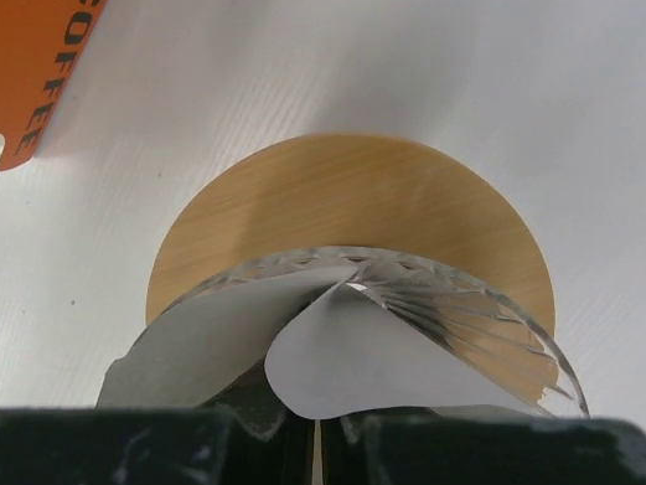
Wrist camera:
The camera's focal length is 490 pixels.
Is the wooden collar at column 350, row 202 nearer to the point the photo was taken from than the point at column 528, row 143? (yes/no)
Yes
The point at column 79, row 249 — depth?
About 29.5 centimetres
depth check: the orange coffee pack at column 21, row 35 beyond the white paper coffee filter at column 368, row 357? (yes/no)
Yes
